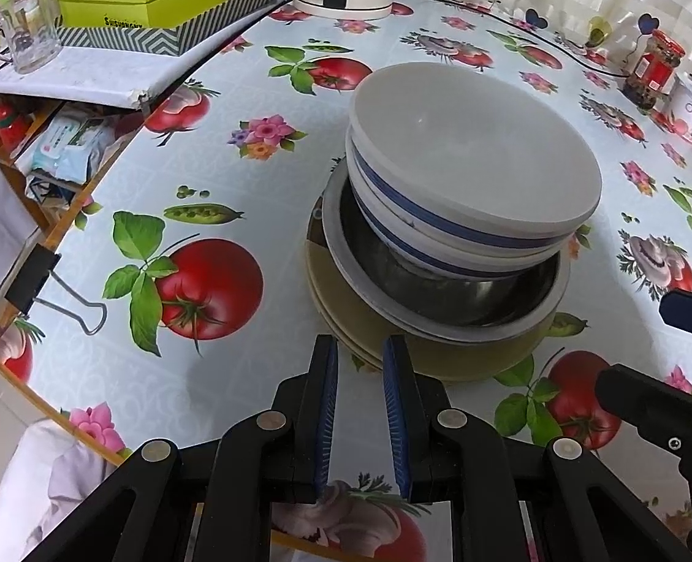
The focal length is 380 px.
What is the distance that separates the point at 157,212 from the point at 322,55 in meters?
0.247

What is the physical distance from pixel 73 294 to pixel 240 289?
0.382 ft

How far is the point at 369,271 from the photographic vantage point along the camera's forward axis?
0.162 metres

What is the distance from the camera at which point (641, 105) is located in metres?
0.422

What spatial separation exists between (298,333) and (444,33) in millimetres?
456

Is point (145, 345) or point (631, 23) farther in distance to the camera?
point (631, 23)

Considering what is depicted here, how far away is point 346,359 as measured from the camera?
197mm

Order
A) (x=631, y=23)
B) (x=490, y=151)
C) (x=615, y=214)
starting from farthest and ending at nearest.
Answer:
(x=631, y=23) > (x=615, y=214) > (x=490, y=151)

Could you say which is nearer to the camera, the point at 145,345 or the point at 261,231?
the point at 145,345

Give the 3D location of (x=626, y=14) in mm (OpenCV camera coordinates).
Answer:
(484, -447, 385)

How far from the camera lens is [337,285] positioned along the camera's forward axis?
7.14 inches

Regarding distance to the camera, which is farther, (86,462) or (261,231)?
(261,231)

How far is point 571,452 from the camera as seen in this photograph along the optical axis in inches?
2.49

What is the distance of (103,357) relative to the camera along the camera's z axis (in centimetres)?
18.2

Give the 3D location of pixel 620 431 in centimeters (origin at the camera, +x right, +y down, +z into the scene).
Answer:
(17.7, 10.3, 18.3)

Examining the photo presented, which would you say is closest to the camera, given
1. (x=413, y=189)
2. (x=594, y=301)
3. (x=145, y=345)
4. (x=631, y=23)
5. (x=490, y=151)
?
(x=413, y=189)

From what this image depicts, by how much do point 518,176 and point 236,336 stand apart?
0.528 feet

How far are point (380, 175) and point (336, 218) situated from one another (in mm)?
48

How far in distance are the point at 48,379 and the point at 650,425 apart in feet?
0.945

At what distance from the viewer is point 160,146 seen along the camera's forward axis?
0.263 m

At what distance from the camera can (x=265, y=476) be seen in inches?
2.71

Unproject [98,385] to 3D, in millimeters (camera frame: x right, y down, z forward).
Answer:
(-139, 61, 174)

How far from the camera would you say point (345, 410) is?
0.605ft
